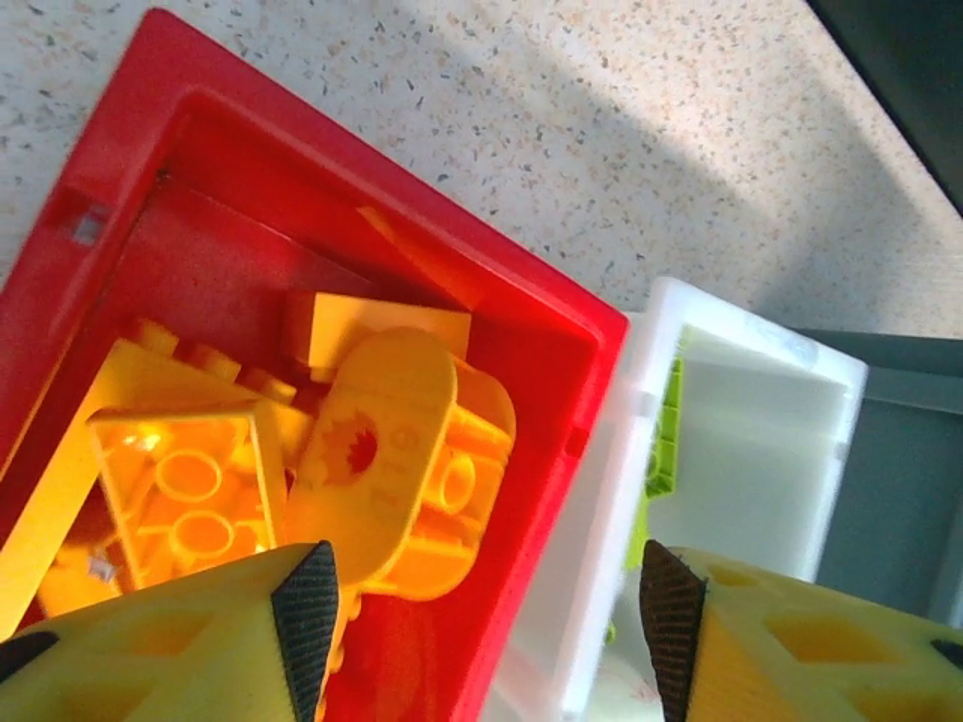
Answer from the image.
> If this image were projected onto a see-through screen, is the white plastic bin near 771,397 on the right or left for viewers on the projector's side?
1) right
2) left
1) right
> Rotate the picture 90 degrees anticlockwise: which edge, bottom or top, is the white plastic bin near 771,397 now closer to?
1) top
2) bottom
1) top
